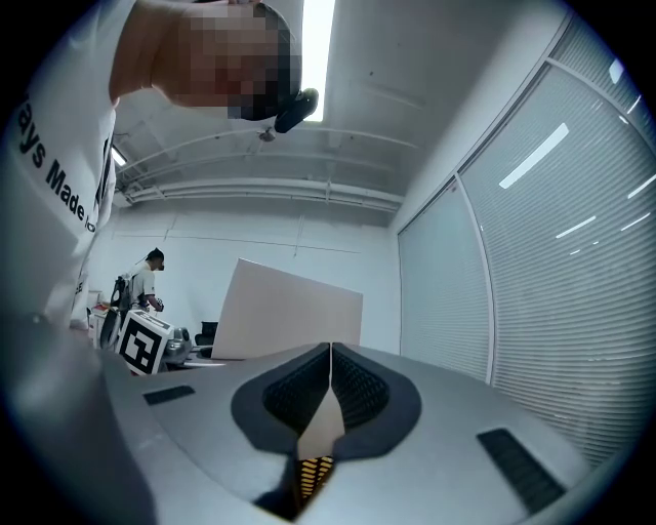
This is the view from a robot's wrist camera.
How far is the spot at x=210, y=153 from where the picture was taken? Report lengths in m.
Approx. 2.20 metres.
Compare the depth of the spot at x=212, y=300 and the spot at x=310, y=144. Which is farther?
The spot at x=310, y=144.
Of the spot at x=321, y=175 and the spot at x=285, y=194, which sits deeper in the scene?
The spot at x=321, y=175.
I want to know how far the spot at x=423, y=312 is from the camera. Report lengths in m.
Approx. 1.33 metres.
Calculate the distance from the spot at x=321, y=175 to the spot at x=310, y=144. Report lengths in m.
Approx. 0.56 metres.
how far away is the spot at x=403, y=288 from the camera in this shot
Report lengths in m.
Approx. 1.78 metres.
